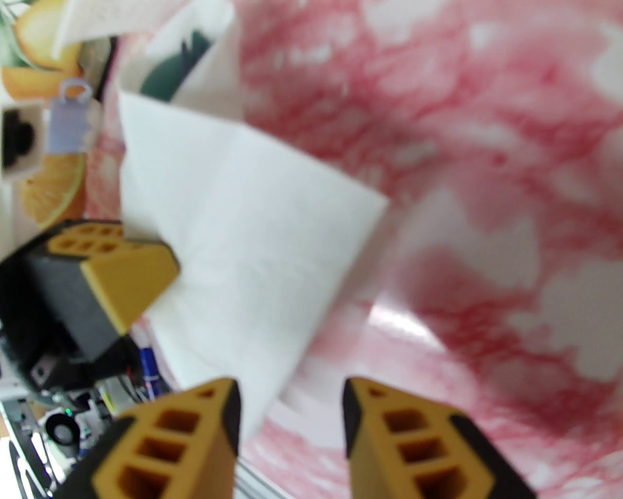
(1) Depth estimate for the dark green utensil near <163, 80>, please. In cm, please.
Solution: About 12.1 cm.
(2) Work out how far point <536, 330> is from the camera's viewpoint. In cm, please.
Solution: About 7.8 cm.
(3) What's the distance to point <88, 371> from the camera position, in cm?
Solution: It's 33.0 cm away.
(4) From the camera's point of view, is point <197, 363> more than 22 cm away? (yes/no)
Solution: No
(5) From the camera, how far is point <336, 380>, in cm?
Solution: 14.1 cm from the camera.
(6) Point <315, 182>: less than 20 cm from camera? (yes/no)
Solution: Yes
